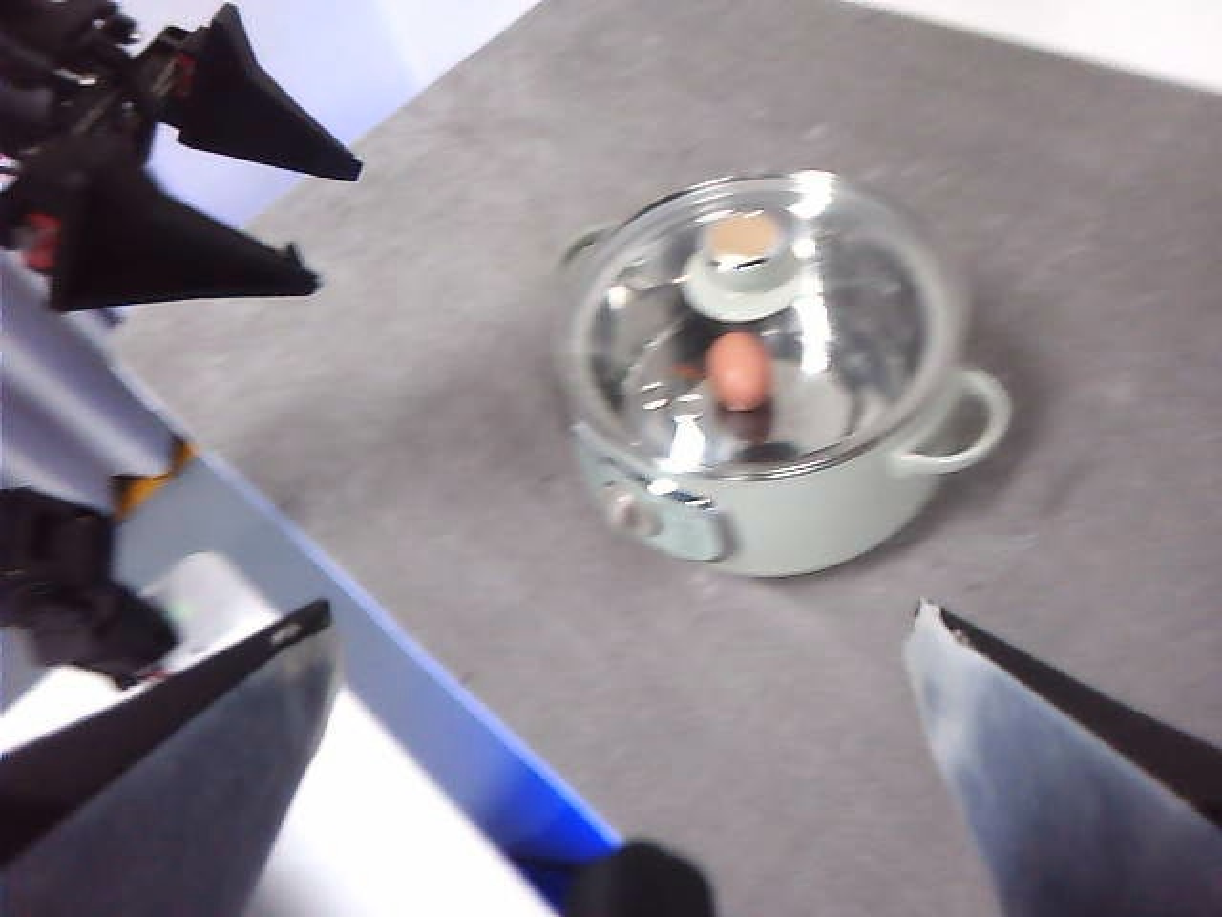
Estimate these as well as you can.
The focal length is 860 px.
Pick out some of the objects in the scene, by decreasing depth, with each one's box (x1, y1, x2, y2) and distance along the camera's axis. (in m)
glass pot lid: [561, 172, 966, 478]; 0.525 m
brown egg: [706, 331, 773, 411]; 0.512 m

